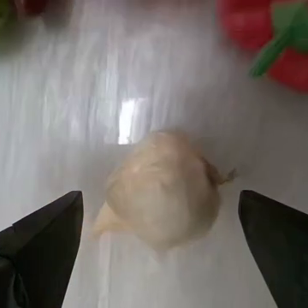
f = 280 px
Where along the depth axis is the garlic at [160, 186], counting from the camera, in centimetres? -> 10.8 cm.
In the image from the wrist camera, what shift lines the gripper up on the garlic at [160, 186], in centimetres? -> Left: 0.0 cm, up: 0.8 cm.
